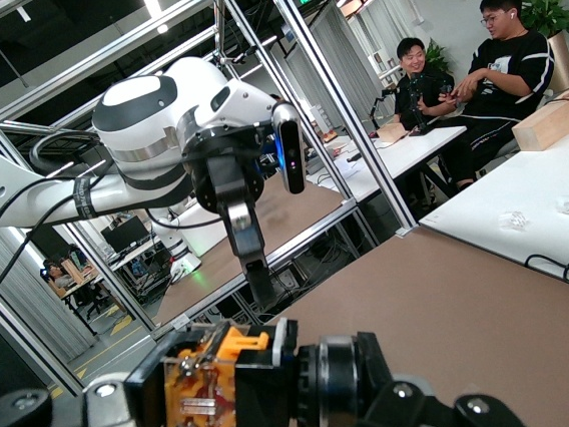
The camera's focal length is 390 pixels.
<question>need distance the point at (x=379, y=302) to the switch at (x=217, y=388)</question>
<answer>around 100 centimetres</answer>
<question>Work out how far the switch at (x=217, y=388) is from the camera's viewpoint.</question>
<answer>around 12 centimetres</answer>
<question>Has the point at (x=120, y=396) got more than 30 centimetres of space between it and the camera? Yes or no?</question>
<answer>no</answer>
<question>Identify whichever of the point at (x=478, y=364) and the point at (x=379, y=302) lies farther from the camera.</question>
<answer>the point at (x=379, y=302)</answer>
<question>Which one is more in the foreground, the point at (x=84, y=192) or the point at (x=519, y=189)?</question>
<answer>the point at (x=84, y=192)</answer>
<question>what's the real distance the point at (x=519, y=189) to the point at (x=84, y=192)</question>
<answer>around 113 centimetres</answer>
<question>Find the real distance, not the image one, between the point at (x=492, y=198) and the point at (x=120, y=396).</question>
<answer>around 125 centimetres</answer>
